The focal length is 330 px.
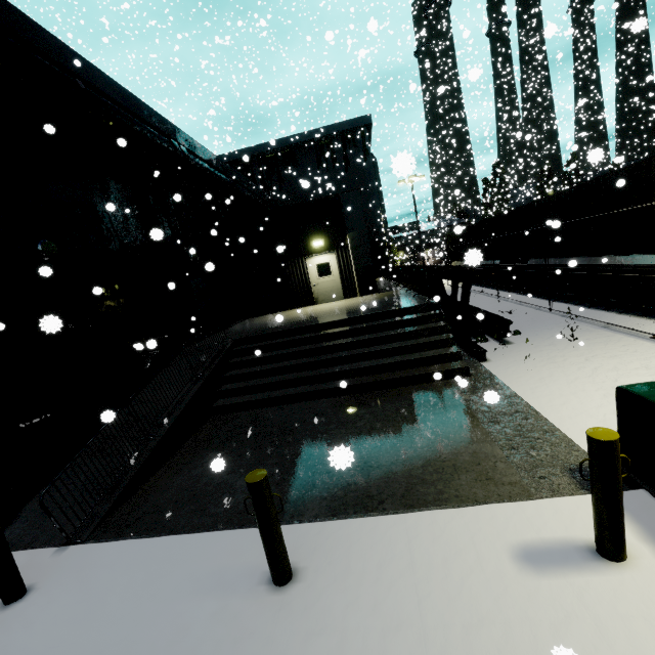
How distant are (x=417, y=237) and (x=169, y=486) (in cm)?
7358

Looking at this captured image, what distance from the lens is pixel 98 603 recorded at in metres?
3.48

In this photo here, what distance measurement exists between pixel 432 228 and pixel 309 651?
76.2 metres

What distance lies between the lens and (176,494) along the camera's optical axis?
5.30 m

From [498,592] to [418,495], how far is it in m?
1.43

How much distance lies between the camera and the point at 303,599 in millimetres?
3066

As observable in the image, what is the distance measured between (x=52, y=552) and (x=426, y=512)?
499 cm

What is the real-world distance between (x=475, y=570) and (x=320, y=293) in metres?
14.5

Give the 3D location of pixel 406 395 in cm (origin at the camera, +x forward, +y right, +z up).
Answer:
(727, 176, -151)

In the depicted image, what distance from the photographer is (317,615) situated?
290 cm

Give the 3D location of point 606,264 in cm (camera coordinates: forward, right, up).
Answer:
(995, 847, 191)

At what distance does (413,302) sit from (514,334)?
318cm

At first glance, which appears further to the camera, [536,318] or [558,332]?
[536,318]

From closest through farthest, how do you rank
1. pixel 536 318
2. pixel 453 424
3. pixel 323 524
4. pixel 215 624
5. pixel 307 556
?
pixel 215 624, pixel 307 556, pixel 323 524, pixel 453 424, pixel 536 318

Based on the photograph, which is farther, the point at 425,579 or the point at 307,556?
the point at 307,556

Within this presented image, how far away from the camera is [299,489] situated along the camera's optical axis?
479 centimetres

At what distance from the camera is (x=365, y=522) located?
3.82 m

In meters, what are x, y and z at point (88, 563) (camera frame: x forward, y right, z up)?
(4.10, -2.99, -2.95)

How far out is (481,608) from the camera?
2.68 metres

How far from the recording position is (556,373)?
7066 mm

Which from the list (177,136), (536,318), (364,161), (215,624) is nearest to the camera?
(215,624)

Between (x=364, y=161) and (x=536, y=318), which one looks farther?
(x=364, y=161)

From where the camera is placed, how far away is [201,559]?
3.79 m
